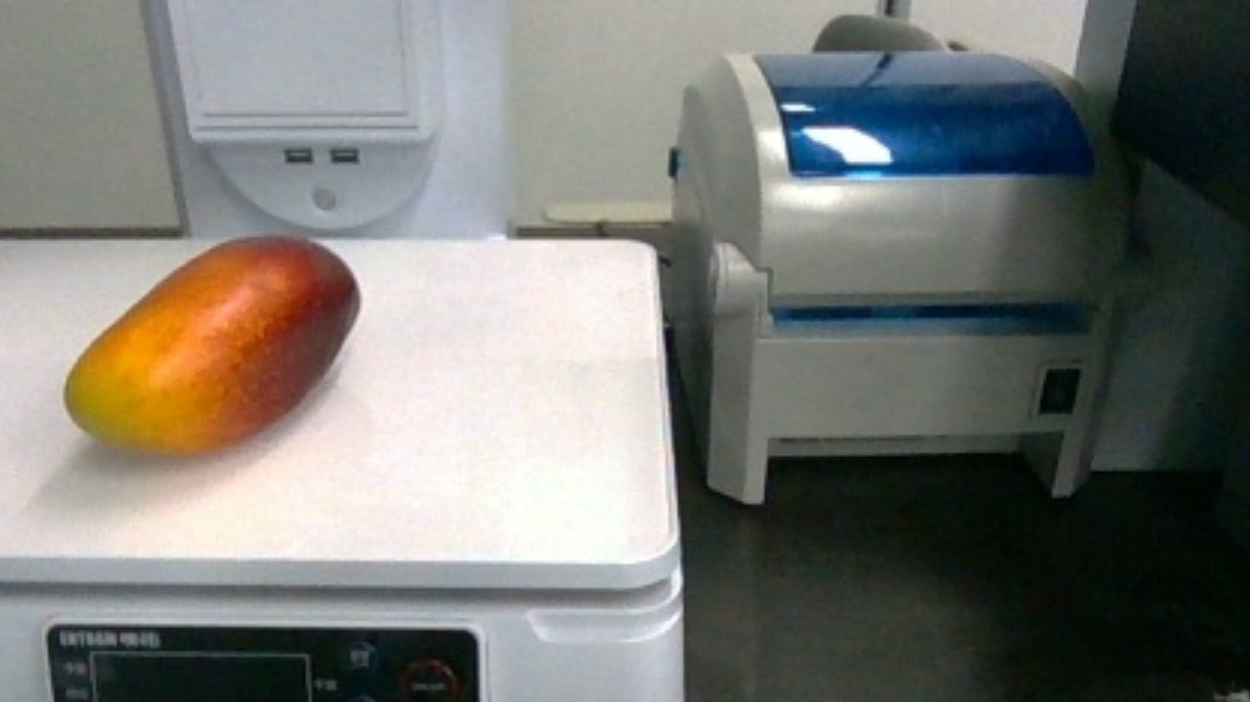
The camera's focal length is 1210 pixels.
mango pixel = column 211, row 346
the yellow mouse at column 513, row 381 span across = Not found
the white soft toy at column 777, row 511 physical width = White soft toy not visible
